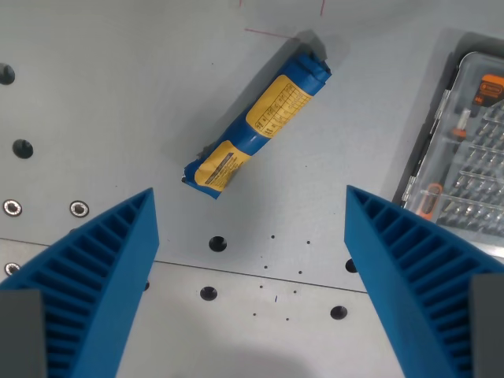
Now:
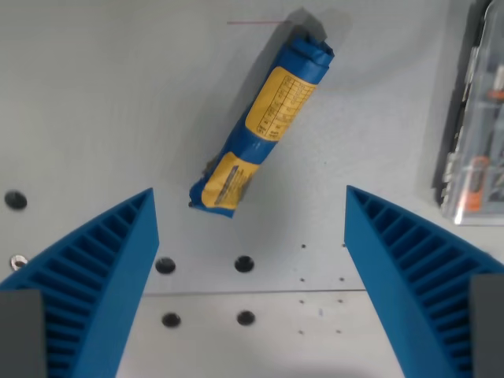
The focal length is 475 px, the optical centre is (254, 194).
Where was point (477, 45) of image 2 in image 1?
[449, 88]
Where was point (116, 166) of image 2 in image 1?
[121, 135]
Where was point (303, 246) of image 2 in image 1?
[272, 236]
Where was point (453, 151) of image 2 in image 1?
[414, 175]
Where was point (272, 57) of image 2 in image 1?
[278, 65]
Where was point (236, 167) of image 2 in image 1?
[231, 154]
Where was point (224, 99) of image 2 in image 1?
[230, 94]
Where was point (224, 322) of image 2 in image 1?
[189, 294]
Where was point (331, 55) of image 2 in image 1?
[329, 74]
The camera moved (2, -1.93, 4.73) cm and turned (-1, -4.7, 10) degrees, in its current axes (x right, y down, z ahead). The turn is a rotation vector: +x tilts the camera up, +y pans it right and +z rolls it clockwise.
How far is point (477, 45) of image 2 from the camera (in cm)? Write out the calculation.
Same point in image 1: (449, 88)
Lens distortion: small
Corrected for the turn = (449, 88) rotated by (1, 4.7, -10) degrees = (474, 38)
Shift in y = 38 - 45 = -7 px, too small to triangulate
Estimated depth ≈ 34.0 cm
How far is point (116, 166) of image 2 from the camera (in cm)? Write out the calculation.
Same point in image 1: (121, 135)
Lens distortion: small
Corrected for the turn = (121, 135) rotated by (1, 4.7, -10) degrees = (153, 148)
Shift in x = 153 - 116 = 37 px
Pixels from centre = 153 - 254 = -101 px
Depth = (focal length * move right - pixels from centre * move ahead) / shift = (475 * 2 - (-101) * 4.73) / 37 = (950 - (-477.73)) / 37 = 1427.73 / 37 = 38.6 cm
